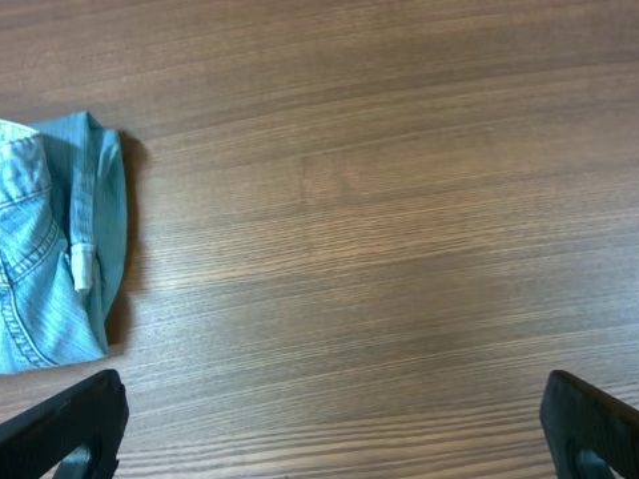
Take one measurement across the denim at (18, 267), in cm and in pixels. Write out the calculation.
Actual span ≈ 17.8 cm
Opposite edges: (18, 125), (18, 370)
Span in the image = 370 − 125 = 245 px
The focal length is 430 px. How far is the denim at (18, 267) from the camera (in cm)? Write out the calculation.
Distance from the camera = focal length × actual span / span in the image = 430 × 17.8 / 245 = 31.2 cm
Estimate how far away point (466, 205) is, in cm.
37.1
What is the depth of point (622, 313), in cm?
35.3
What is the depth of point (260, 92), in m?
0.391
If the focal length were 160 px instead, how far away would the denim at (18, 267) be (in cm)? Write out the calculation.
Distance from the camera = focal length × actual span / span in the image = 160 × 17.8 / 245 = 11.6 cm
